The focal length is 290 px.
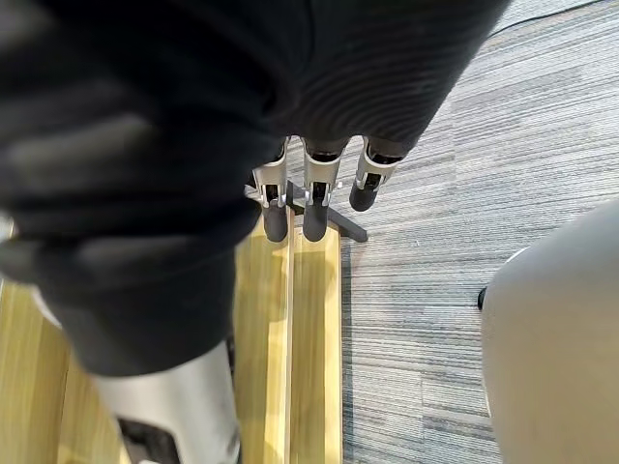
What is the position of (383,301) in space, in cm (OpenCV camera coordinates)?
(16.5, 11.4, 58.7)

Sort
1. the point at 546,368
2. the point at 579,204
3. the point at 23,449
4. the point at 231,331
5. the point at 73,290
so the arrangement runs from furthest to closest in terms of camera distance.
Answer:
the point at 579,204 → the point at 23,449 → the point at 546,368 → the point at 231,331 → the point at 73,290

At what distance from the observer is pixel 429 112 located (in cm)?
7.5

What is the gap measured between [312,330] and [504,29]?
2.201 ft

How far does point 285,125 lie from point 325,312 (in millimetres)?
513

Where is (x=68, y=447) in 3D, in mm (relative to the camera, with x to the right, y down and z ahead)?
(-274, 238, 335)

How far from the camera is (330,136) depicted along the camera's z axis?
78 mm

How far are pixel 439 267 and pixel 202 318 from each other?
1.826 feet

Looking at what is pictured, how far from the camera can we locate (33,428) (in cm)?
32.7

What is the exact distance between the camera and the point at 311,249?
58.1 cm

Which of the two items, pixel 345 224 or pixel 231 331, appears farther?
pixel 345 224

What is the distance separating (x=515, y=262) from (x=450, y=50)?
174mm

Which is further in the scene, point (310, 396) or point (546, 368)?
point (310, 396)

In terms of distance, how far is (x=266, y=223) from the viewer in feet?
0.500

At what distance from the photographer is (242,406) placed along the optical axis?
38.8 cm

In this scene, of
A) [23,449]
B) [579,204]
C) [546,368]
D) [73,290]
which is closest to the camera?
[73,290]

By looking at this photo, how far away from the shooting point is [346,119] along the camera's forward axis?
0.230 ft

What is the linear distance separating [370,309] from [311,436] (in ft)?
0.843

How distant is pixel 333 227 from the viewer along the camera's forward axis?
54.1cm

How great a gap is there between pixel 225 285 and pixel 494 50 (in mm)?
714

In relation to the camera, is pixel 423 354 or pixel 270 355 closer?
pixel 270 355

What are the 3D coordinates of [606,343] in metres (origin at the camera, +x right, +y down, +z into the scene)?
(0.125, 0.040, 0.116)

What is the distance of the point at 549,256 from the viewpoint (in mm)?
154
